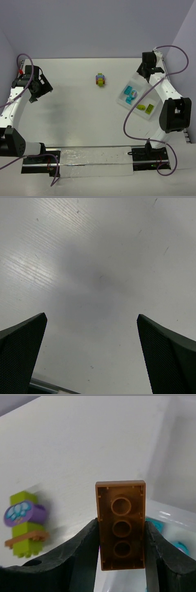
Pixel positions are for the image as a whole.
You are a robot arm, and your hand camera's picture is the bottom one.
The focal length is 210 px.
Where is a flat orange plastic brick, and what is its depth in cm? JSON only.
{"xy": [120, 507], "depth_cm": 13.4}
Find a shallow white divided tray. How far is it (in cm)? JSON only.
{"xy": [158, 443], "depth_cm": 26.1}
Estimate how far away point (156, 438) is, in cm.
25.8
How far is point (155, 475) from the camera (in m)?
0.33
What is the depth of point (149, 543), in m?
0.11
